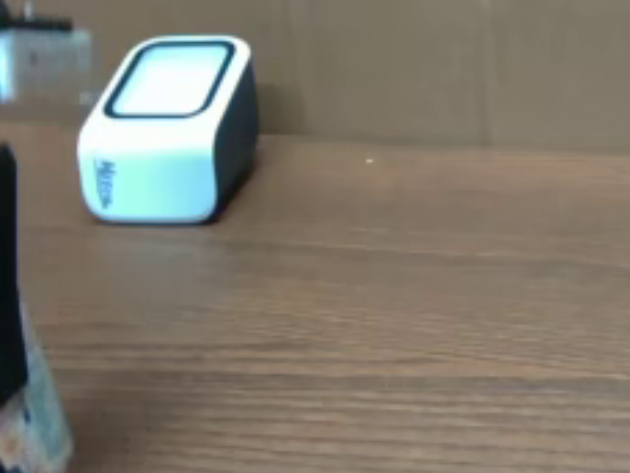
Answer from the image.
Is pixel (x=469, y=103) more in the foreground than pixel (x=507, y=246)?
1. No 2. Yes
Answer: 1.
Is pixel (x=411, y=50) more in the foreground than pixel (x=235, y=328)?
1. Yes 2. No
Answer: 2.
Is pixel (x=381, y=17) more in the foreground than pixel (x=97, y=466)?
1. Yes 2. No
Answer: 2.
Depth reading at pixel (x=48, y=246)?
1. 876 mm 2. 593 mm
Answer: 2.
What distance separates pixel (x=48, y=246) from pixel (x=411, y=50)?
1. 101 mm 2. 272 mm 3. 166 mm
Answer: 2.
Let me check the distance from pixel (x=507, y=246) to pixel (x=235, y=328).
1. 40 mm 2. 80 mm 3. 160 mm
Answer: 3.
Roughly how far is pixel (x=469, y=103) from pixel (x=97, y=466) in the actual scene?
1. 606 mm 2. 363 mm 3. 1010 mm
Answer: 2.
